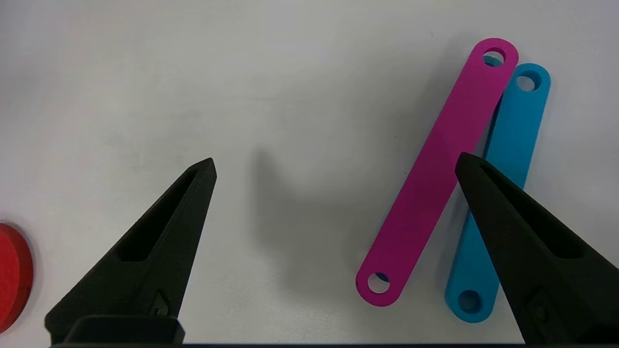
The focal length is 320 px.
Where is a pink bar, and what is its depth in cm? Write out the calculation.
Position in the image: (465, 116)
Endpoints: (369, 302), (504, 40)
Size in the image = √((504 - 369)² + (302 - 40)²) = 295 px
Physical size ≈ 13.0 cm
Depth = focal length × physical size / size in the image = 320 × 13.0 / 295 = 14.1 cm
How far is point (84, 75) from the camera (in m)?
0.20
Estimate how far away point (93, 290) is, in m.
0.07
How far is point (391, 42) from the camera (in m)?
0.16
